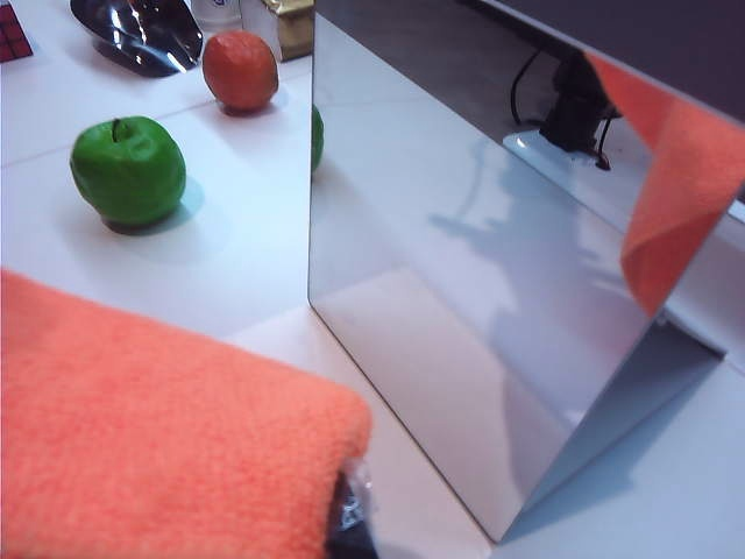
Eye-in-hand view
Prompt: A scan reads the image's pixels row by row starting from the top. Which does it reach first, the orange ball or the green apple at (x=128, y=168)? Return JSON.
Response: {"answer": "the orange ball"}

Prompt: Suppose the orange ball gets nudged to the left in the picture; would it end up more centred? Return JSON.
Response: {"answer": "no"}

